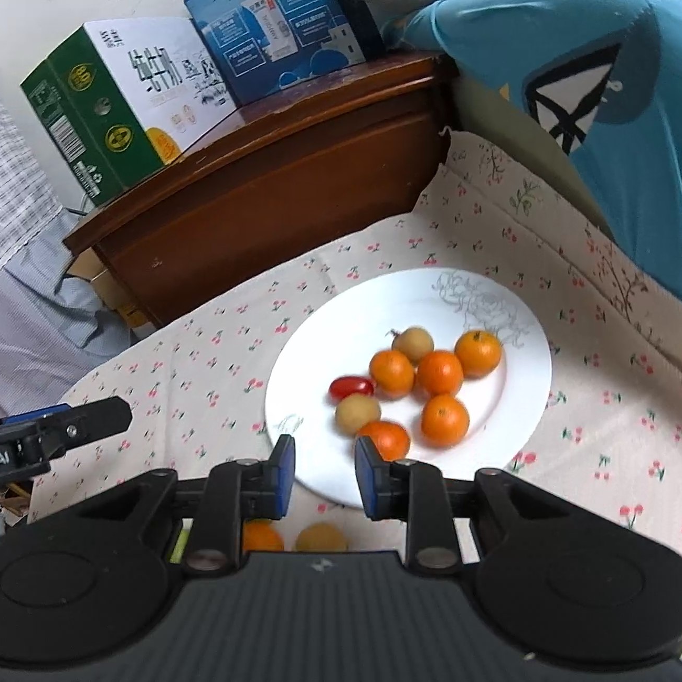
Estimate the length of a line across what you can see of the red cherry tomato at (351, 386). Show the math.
Physical size ≈ 3.1 cm
Edges: (328, 392), (372, 382)
Size in the image = √((372 − 328)² + (392 − 382)²) = 45 px
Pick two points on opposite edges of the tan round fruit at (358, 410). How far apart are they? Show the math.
Physical size ≈ 3.1 cm
Edges: (336, 426), (376, 399)
Size in the image = √((376 − 336)² + (426 − 399)²) = 48 px
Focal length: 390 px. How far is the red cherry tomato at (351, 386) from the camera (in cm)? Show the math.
Distance from the camera = focal length × physical size / size in the image = 390 × 3.1 / 45 = 26.9 cm
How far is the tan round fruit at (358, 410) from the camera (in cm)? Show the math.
Distance from the camera = focal length × physical size / size in the image = 390 × 3.1 / 48 = 25.2 cm
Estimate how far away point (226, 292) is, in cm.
44.2
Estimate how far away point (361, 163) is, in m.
0.381
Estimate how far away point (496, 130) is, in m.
0.273
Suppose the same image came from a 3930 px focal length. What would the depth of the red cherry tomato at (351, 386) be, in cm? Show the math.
Distance from the camera = focal length × physical size / size in the image = 3930 × 3.1 / 45 = 270.7 cm
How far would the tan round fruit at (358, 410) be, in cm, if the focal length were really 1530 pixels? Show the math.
Distance from the camera = focal length × physical size / size in the image = 1530 × 3.1 / 48 = 98.8 cm
